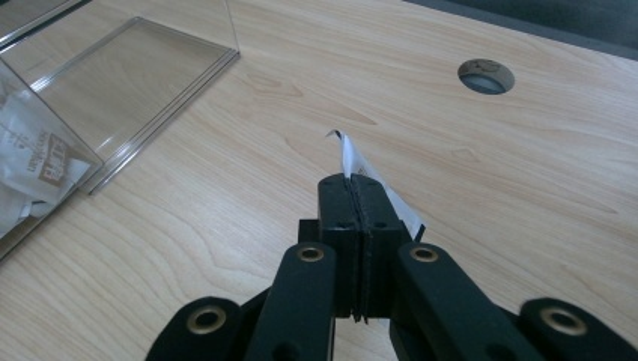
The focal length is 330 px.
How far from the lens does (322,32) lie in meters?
0.344

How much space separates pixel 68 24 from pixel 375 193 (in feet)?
1.459

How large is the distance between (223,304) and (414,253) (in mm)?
42

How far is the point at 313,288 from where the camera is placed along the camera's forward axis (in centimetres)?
6.2

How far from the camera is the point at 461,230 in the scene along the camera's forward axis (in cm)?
21.6

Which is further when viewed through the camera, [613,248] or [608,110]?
[608,110]

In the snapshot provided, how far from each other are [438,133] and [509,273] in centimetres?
11.6

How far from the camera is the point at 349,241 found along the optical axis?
0.081 m

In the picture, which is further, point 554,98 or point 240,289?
point 554,98

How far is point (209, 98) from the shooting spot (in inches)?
11.65

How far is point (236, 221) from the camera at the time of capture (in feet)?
0.743

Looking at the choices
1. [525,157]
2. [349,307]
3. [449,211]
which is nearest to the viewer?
[349,307]

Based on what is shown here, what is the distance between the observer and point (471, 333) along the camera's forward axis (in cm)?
5.0

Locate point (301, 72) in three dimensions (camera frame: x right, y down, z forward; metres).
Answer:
(-0.015, -0.103, 0.310)

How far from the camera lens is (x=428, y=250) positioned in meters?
0.074

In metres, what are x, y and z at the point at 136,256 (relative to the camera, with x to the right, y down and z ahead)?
(-0.120, 0.050, 0.216)

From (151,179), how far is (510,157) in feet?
0.902

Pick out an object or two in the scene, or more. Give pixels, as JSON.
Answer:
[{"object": "thin white sachet", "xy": [360, 169]}]
